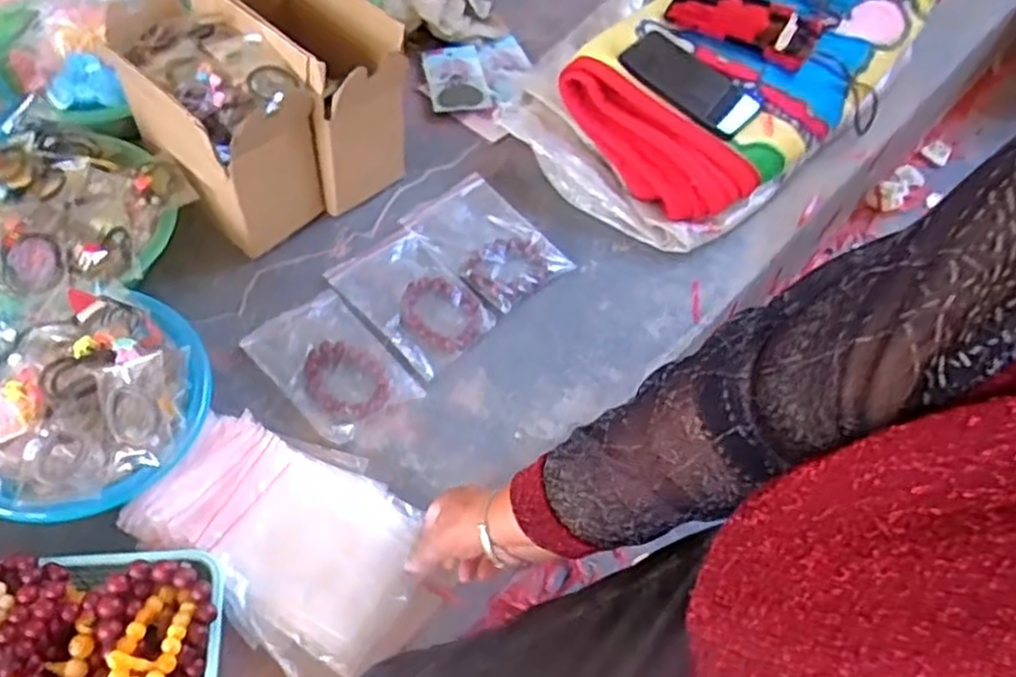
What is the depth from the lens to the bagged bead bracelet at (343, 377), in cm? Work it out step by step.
Edges: (282, 313), (379, 418)
Physical size parallel to the image plane ≈ 14.4 cm
Size in the image = √((379 - 282)² + (418 - 313)²) = 143 px
Focal length ≈ 760 px
Depth = focal length × physical size / size in the image = 760 × 14.4 / 143 = 76.5 cm
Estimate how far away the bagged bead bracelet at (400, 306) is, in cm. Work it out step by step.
Edges: (355, 257), (456, 359)
Physical size parallel to the image plane ≈ 15.3 cm
Size in the image = √((456 - 355)² + (359 - 257)²) = 144 px
Depth = focal length × physical size / size in the image = 760 × 15.3 / 144 = 80.8 cm
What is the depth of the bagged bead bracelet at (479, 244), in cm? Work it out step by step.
Edges: (436, 198), (536, 291)
Physical size parallel to the image plane ≈ 15.3 cm
Size in the image = √((536 - 436)² + (291 - 198)²) = 137 px
Depth = focal length × physical size / size in the image = 760 × 15.3 / 137 = 84.9 cm
